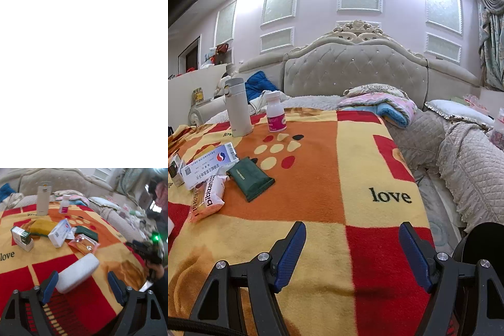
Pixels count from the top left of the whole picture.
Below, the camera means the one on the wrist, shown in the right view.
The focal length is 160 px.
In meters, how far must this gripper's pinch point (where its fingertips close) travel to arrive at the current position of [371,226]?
0.043

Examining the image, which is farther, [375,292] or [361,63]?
[361,63]

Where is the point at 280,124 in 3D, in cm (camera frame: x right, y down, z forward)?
(-14.6, -11.7, 39.1)

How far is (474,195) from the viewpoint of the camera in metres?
0.567

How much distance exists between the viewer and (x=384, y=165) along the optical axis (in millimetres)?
252

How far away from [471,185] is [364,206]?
792 mm

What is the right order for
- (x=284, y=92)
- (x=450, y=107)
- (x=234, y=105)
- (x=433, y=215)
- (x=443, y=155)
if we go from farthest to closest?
(x=284, y=92) > (x=450, y=107) > (x=443, y=155) > (x=433, y=215) > (x=234, y=105)

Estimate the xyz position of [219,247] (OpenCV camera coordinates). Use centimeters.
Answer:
(-13.9, 8.6, 13.1)

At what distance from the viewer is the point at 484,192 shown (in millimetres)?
486

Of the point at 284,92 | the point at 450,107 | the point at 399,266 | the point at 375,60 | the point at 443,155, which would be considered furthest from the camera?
the point at 284,92

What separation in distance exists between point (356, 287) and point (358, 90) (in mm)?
1143

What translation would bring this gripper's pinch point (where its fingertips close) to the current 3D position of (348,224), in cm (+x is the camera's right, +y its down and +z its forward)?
(0.0, 0.9, 3.3)

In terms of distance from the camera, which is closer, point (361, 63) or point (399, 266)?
point (399, 266)

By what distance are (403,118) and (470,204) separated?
61.9 centimetres

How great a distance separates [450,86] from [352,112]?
1531 mm

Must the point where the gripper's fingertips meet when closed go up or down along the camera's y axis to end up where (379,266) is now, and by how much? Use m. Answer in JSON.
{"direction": "down", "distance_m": 0.037}

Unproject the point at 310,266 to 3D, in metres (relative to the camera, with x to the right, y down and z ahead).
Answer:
(-0.024, 0.084, 0.119)

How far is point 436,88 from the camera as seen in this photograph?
1279 millimetres

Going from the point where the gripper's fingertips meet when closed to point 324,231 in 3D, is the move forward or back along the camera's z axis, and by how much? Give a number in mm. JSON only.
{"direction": "forward", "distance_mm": 25}

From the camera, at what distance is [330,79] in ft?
4.522

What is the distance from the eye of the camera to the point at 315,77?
1.388 m

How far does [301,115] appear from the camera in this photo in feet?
1.650

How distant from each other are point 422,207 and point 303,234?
0.518ft

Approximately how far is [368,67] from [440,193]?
48.56 inches

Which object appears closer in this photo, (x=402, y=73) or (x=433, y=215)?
(x=433, y=215)

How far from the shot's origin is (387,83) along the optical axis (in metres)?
1.306

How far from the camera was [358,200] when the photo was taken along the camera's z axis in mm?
189
